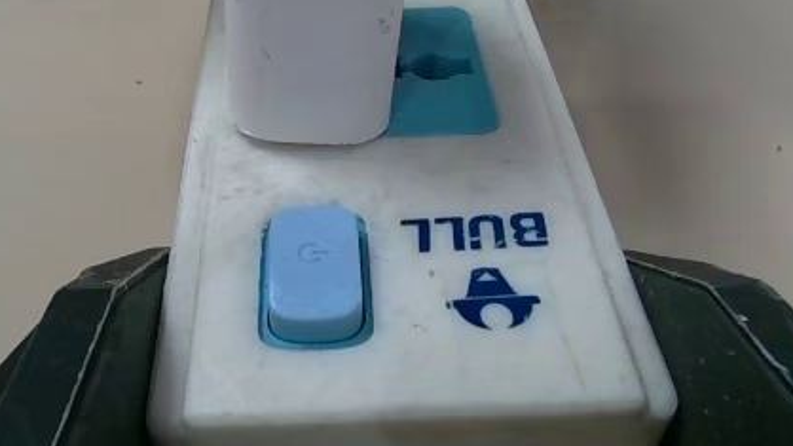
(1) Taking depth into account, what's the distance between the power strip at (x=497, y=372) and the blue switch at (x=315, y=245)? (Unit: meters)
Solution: 0.025
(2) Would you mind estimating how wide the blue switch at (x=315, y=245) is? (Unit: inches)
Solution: 0.4
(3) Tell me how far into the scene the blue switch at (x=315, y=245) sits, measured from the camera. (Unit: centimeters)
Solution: 8.8
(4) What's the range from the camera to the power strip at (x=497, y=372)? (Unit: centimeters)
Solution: 7.8
